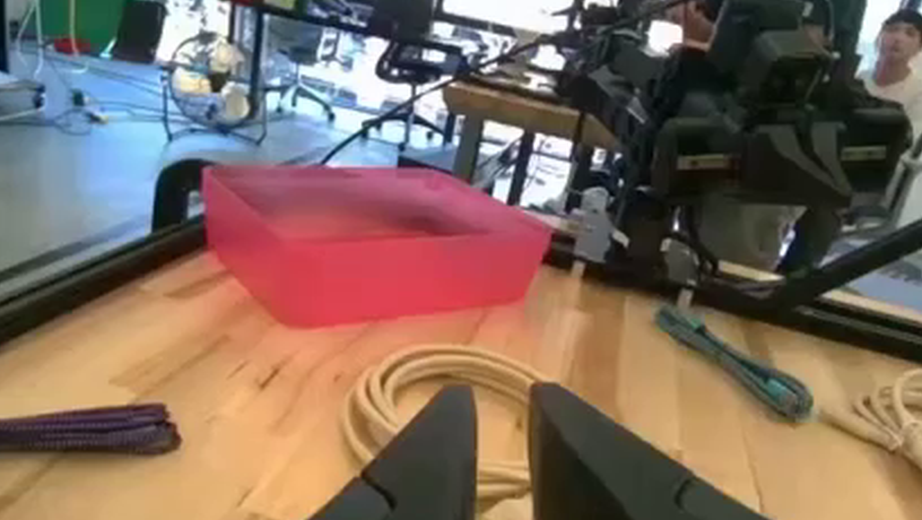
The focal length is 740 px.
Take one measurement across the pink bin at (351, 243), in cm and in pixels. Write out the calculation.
True span ≈ 27.0 cm
Edge pixels: (212, 245), (544, 250)
Span in pixels = √((544 - 212)² + (250 - 245)²) = 332 px
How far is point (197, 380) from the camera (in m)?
0.435
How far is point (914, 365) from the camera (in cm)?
69.1
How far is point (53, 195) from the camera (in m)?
3.131
